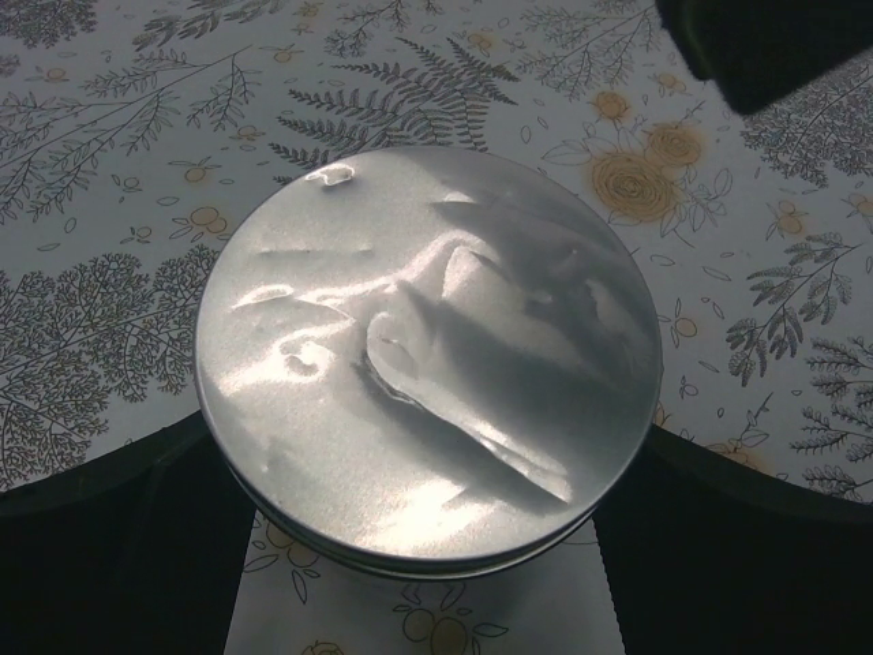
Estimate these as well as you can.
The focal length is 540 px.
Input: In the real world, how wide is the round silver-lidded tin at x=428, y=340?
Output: The round silver-lidded tin at x=428, y=340: about 0.080 m.
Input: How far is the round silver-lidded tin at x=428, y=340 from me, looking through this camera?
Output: Estimated at 0.092 m.
